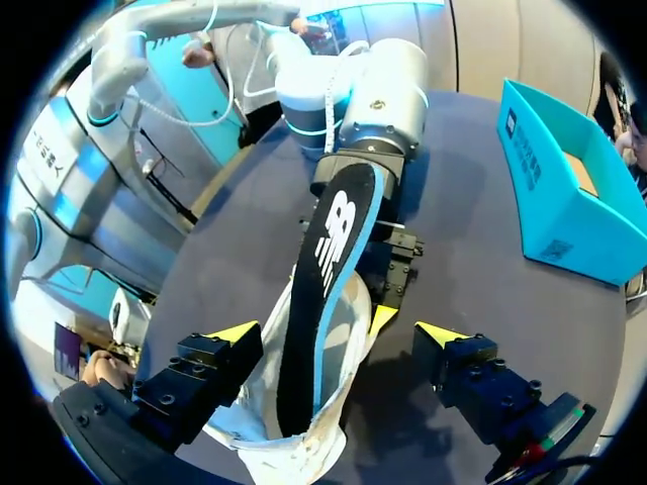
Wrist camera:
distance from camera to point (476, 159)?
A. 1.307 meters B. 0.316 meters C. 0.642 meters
B.
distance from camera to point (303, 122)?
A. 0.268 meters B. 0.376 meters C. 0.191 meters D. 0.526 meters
A.
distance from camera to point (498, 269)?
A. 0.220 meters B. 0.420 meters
A.
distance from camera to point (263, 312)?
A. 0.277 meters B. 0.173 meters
A.
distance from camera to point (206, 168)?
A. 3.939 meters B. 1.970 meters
B.
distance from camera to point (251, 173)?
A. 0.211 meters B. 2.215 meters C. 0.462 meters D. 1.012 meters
C.
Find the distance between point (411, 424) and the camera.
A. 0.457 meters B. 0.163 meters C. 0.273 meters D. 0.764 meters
B.
